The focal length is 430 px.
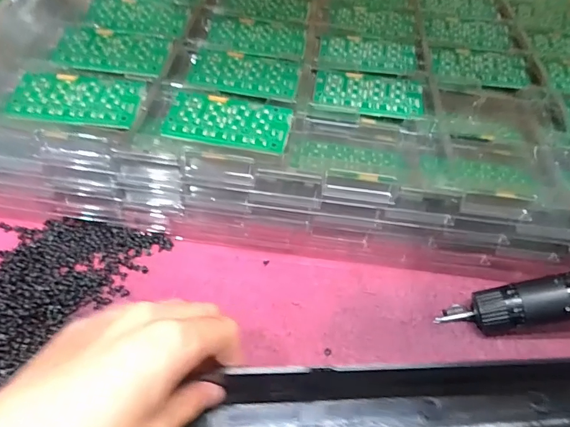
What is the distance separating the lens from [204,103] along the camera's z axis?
0.346 meters

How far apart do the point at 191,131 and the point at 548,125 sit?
317 millimetres

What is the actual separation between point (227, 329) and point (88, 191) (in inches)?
6.97

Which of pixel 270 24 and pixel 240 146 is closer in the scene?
pixel 240 146

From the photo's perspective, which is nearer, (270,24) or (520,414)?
(520,414)

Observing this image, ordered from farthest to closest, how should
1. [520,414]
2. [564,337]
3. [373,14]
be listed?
[373,14], [564,337], [520,414]

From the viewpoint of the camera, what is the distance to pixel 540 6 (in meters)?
0.524

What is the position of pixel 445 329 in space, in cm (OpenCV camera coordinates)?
(12.4, 9.1, 32.9)

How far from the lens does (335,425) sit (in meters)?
0.279

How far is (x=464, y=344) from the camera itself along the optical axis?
320 millimetres

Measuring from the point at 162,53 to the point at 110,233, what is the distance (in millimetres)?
163

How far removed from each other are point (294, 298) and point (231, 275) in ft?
0.173

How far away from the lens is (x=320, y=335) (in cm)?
31.8

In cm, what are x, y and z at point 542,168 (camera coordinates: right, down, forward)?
(22.0, -3.8, 35.9)

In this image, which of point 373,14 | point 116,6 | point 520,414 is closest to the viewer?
point 520,414

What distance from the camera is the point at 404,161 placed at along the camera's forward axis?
1.134 ft

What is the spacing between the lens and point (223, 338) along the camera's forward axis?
234 millimetres

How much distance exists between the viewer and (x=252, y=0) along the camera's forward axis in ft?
1.550

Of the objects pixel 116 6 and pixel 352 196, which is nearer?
pixel 352 196

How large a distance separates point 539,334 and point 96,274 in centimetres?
34.7

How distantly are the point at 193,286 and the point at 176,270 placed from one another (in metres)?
0.022

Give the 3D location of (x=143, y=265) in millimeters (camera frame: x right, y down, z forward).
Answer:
(-111, 41, 345)

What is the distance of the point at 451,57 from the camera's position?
1.417 ft
